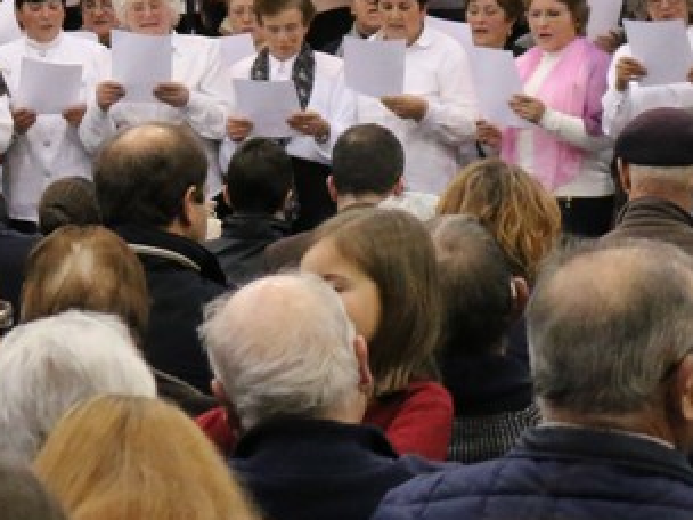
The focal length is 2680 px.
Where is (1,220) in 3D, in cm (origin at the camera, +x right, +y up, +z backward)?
(-80, 9, -619)

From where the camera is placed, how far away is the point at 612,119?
862 centimetres

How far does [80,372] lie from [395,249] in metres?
1.08

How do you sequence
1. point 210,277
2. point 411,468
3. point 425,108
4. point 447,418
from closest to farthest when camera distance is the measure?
point 411,468 → point 447,418 → point 210,277 → point 425,108

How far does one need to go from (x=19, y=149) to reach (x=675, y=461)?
5699 millimetres

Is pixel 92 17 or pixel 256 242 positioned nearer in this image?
pixel 256 242

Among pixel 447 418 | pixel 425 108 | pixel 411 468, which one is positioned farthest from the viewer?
pixel 425 108

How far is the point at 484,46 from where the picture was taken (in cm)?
896

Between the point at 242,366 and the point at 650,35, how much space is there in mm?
5106

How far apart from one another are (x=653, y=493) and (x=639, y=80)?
526 centimetres

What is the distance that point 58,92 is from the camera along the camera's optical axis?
8.72 metres

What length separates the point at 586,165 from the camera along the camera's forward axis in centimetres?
877

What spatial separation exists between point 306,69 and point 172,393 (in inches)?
182

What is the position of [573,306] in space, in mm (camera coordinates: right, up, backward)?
(298, -61, -3583)

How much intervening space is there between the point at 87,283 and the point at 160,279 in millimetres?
752

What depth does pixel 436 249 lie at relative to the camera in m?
4.65

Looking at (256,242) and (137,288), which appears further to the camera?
(256,242)

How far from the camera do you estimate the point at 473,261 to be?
4731mm

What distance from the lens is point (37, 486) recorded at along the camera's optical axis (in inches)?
82.1

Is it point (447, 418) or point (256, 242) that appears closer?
point (447, 418)

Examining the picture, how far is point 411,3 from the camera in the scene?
29.4 ft

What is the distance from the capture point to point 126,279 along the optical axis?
188 inches

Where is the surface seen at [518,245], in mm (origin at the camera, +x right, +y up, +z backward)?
(356, 32, -5632)
